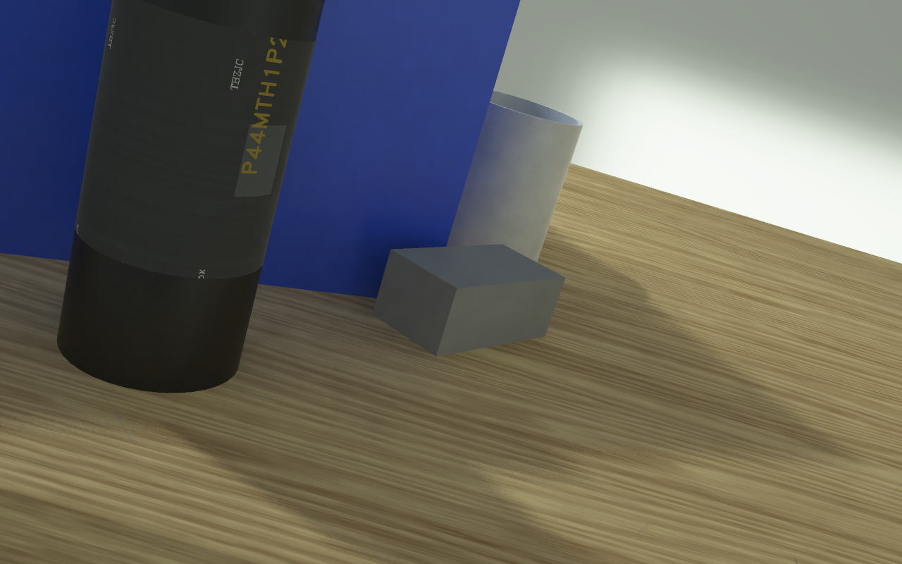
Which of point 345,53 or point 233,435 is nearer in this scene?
point 233,435

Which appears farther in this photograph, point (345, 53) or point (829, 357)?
point (829, 357)

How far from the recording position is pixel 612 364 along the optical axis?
429 mm

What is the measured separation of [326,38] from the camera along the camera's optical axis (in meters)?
0.364

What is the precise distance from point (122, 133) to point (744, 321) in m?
0.413

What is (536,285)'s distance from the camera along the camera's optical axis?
411 millimetres

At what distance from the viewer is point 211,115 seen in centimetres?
26.0

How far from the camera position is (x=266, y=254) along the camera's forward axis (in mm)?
392

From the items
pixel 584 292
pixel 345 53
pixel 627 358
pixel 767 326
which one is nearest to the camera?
pixel 345 53

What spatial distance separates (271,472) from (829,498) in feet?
0.730

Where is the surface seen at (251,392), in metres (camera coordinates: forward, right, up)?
(0.306, -0.067, -0.037)

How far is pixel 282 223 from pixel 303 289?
3.3 centimetres

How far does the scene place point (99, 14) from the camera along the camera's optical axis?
0.330 meters

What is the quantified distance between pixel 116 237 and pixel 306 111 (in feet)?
0.403

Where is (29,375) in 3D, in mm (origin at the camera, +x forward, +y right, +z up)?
(277, -127, -28)

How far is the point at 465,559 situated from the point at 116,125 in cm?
15.8

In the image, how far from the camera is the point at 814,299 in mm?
675

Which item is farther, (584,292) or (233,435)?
(584,292)

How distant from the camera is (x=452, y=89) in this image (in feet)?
1.289

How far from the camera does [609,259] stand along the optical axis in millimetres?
611

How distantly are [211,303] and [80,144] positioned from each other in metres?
0.107

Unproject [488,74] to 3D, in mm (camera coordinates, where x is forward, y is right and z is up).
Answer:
(396, 16, 90)

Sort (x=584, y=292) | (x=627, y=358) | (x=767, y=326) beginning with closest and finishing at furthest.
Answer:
(x=627, y=358)
(x=584, y=292)
(x=767, y=326)
